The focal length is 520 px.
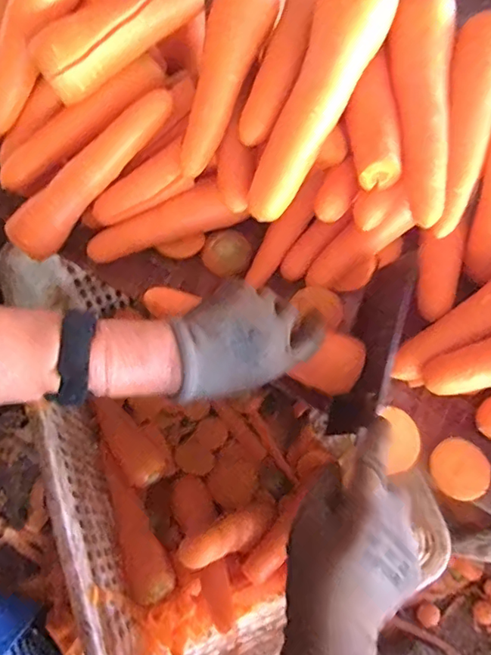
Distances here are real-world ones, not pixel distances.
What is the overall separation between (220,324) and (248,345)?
0.093 ft

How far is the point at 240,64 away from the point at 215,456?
0.53 m

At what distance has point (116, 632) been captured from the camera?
0.54m

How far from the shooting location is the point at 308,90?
0.44m

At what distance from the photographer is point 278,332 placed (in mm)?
434

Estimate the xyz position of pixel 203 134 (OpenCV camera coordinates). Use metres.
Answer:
(-0.039, -0.177, 0.465)

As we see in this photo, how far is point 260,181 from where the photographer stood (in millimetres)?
452

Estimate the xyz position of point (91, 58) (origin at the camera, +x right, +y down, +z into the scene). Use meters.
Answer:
(-0.140, -0.243, 0.451)

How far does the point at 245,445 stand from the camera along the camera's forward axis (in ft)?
2.57

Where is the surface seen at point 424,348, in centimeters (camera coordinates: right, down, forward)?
(17.0, 1.9, 49.9)

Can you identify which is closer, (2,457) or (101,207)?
(101,207)

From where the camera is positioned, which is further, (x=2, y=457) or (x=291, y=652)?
(x=2, y=457)

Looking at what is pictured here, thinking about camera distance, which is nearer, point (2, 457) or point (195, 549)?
point (195, 549)

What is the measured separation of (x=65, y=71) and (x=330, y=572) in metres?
0.46

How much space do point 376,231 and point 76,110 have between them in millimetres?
318

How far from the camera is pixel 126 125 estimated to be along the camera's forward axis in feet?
1.59

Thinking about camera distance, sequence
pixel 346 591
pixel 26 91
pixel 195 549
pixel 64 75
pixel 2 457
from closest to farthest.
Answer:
1. pixel 346 591
2. pixel 64 75
3. pixel 26 91
4. pixel 195 549
5. pixel 2 457

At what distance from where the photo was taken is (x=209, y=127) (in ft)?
1.52

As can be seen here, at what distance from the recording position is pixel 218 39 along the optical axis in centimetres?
45.7

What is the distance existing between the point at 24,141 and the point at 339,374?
0.39 m

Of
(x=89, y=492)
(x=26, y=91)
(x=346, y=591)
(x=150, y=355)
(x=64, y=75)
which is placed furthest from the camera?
(x=89, y=492)

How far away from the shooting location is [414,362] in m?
0.50

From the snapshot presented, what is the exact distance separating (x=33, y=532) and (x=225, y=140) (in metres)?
0.60
